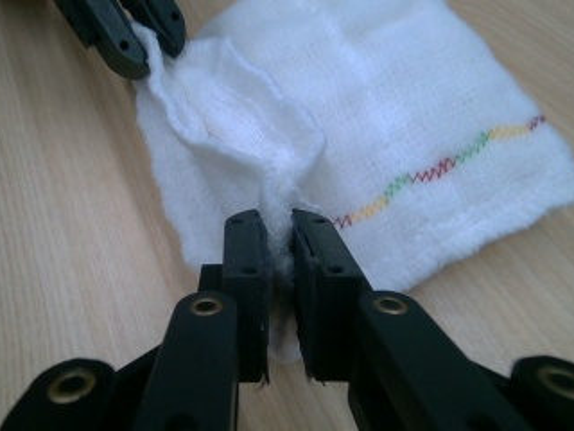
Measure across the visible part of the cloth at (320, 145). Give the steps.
Actual size ~ 14.5 cm
Endpoints: (146, 145), (565, 145)
Size in pixels = 565 - 146 = 419 px
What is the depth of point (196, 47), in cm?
13.6
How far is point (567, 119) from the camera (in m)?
0.165
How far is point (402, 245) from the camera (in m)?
0.109
